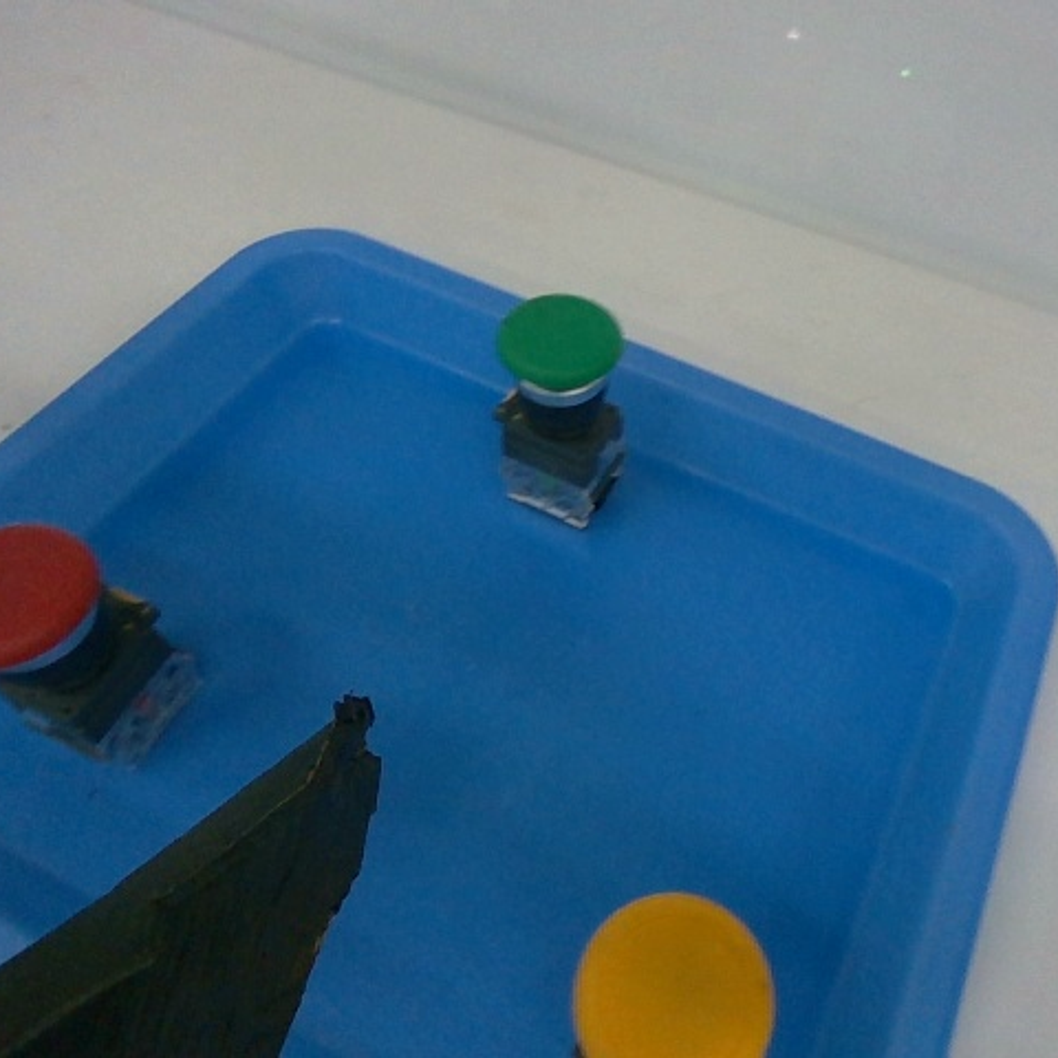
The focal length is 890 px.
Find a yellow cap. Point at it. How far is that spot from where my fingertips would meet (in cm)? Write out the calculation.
Where the fingertips would meet: pixel (737, 751), depth ~ 10.1 cm
Yellow cap: pixel (675, 979), depth ~ 16.6 cm
Forward = object depth - fingertip depth = 16.6 - 10.1 = 6.5 cm
Right of the fingertips ~ -0.6 cm
Down from the fingertips ~ 5.8 cm
Total distance = sqrt(forward**2 + right**2 + down**2) = sqrt(6.5**2 + (-0.6)**2 + 5.8**2) = 8.7 cm
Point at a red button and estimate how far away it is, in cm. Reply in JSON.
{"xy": [14, 598], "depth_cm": 20.4}
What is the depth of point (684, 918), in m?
0.171
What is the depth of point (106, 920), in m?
0.068
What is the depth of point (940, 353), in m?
0.392
